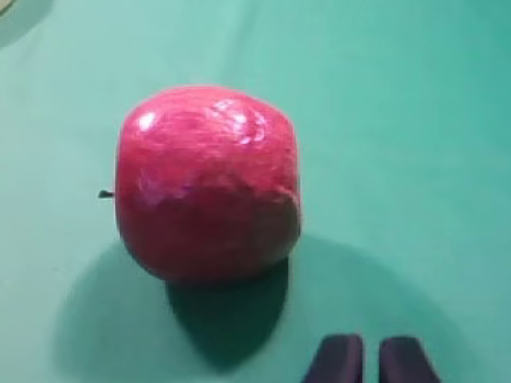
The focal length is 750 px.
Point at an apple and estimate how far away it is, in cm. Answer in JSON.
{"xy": [208, 185], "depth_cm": 26.7}
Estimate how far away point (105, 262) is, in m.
0.320
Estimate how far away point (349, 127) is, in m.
0.415
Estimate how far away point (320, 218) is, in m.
0.353
